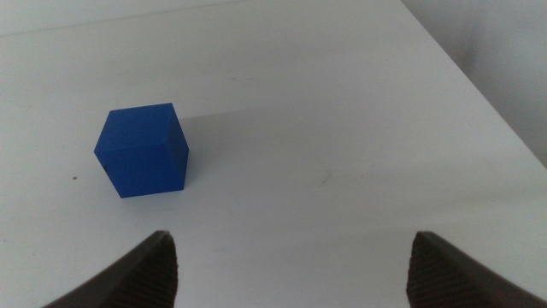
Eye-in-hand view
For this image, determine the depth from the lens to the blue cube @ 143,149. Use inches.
The blue cube @ 143,149 lies at roughly 10.9 in from the camera.
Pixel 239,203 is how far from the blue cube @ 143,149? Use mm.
The vector from the blue cube @ 143,149 to pixel 239,203 has a length of 81 mm.
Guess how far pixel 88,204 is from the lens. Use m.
Measured from the camera, pixel 88,204 is 0.309 m away.
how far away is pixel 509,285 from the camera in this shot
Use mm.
Along the camera's viewing axis, pixel 509,285 is 85 mm out.
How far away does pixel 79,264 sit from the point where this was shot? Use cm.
Pixel 79,264 is at a depth of 26.7 cm.
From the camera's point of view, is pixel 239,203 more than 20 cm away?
Yes
